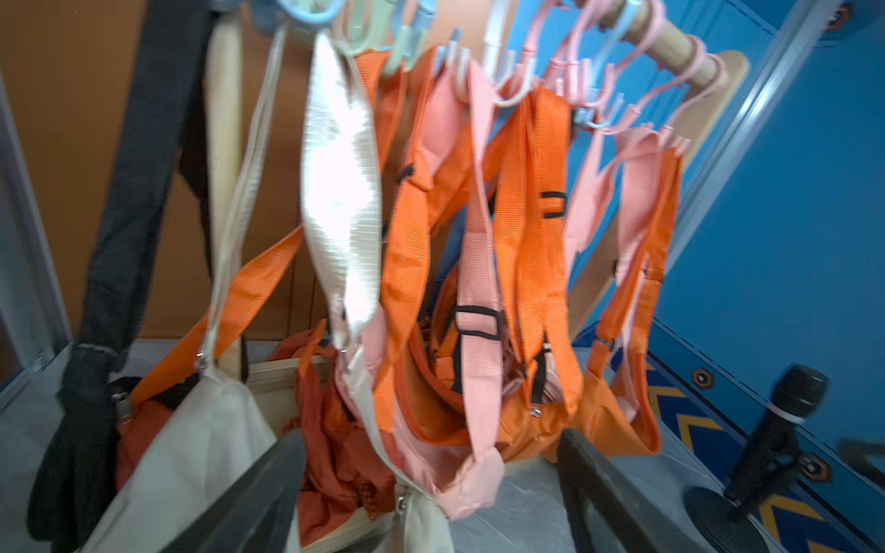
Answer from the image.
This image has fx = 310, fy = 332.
fingertips → the strap located at (342,223): 15.4 centimetres.
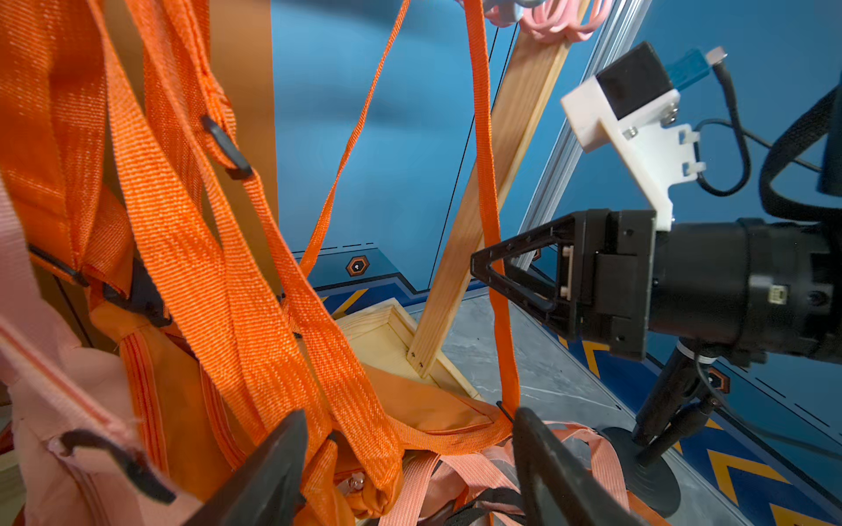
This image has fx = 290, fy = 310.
fingertips → the black strap located at (504,494): 33.5 centimetres.
